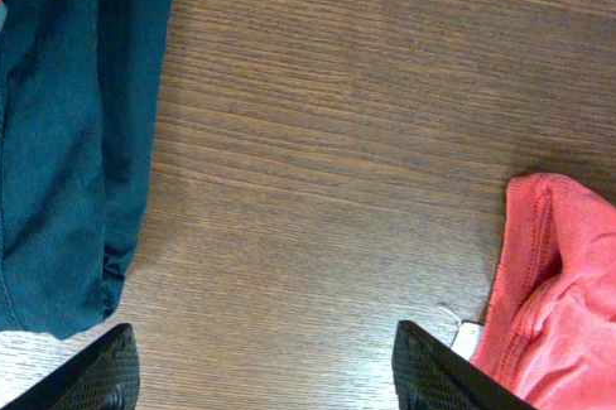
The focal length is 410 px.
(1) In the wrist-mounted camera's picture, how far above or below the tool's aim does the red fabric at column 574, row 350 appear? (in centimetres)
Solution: Shift 9.4 cm down to line up.
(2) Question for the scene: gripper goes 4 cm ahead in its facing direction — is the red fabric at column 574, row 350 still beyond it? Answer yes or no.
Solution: Yes
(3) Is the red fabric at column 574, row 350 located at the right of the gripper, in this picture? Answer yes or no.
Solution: Yes
